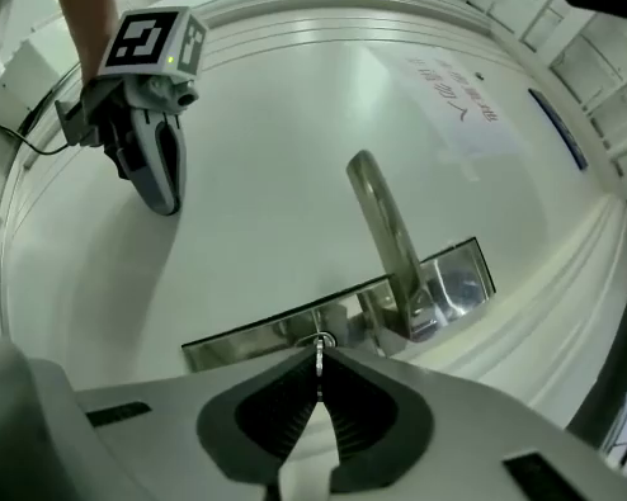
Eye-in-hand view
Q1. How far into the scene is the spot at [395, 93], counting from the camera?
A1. around 22.1 cm

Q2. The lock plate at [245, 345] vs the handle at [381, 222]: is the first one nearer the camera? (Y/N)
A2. N

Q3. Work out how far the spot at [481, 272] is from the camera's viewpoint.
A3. around 16.6 cm

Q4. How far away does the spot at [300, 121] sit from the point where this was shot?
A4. around 21.3 cm

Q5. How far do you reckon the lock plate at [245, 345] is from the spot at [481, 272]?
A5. around 25.1 cm

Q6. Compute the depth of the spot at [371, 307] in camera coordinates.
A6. around 15.8 cm

